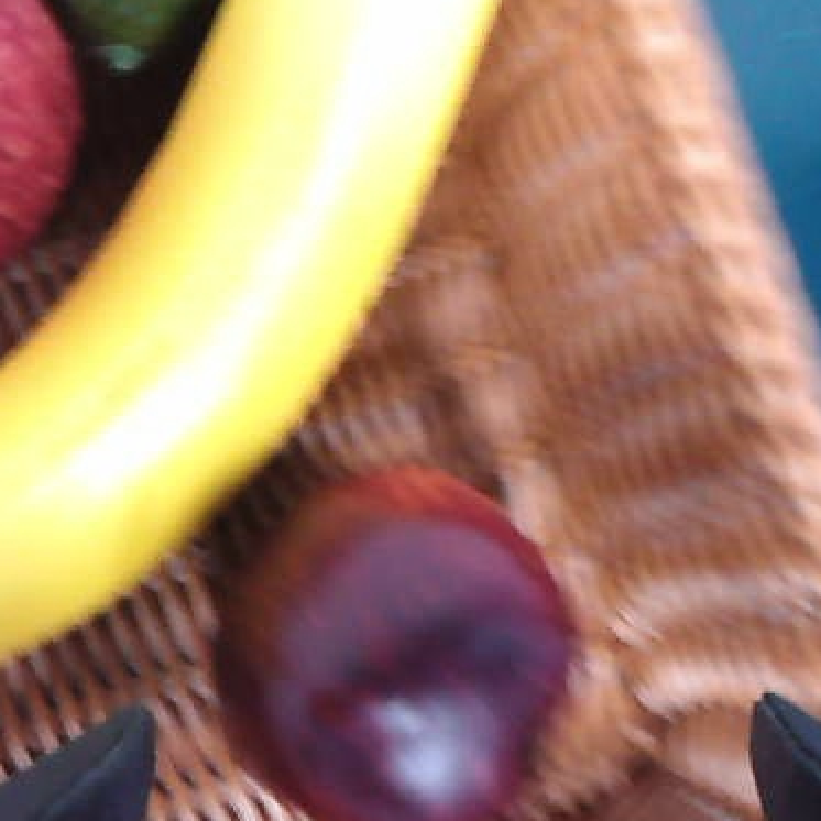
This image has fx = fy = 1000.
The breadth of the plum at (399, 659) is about 5.4 centimetres.
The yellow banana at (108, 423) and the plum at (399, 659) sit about 6.0 centimetres from each other.
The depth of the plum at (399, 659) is 14.6 centimetres.
